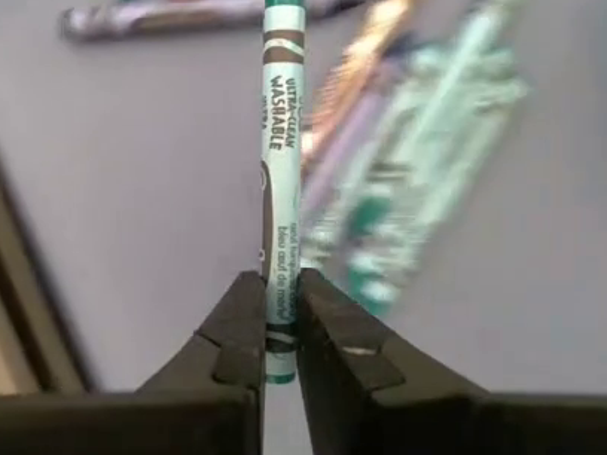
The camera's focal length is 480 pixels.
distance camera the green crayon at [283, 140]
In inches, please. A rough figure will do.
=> 4 in.
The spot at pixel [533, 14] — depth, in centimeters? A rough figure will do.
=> 16 cm.
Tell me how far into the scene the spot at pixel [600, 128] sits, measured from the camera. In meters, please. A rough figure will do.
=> 0.17 m.
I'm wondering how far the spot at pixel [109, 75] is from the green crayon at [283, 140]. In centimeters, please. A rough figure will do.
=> 8 cm.
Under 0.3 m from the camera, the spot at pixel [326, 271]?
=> Yes.
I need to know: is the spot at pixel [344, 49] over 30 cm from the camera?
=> No.
